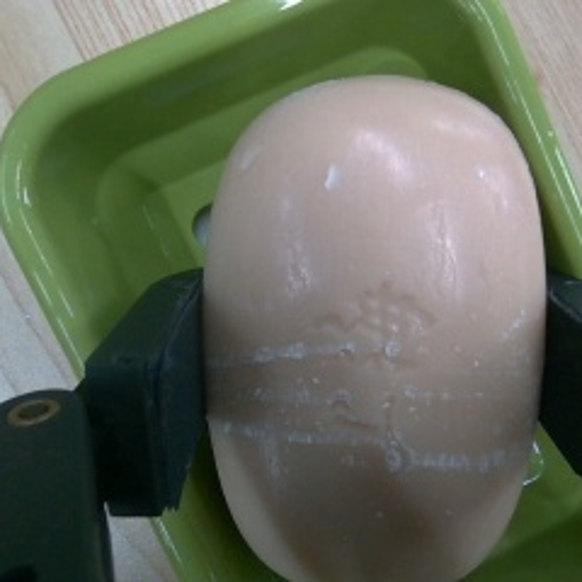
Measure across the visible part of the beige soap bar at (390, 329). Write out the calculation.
Physical span: about 5.4 cm
Opposite edges: (204, 329), (541, 329)
Span in pixels = 541 - 204 = 337 px
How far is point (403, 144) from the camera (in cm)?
7.5
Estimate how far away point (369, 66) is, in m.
0.108
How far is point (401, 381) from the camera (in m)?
0.078
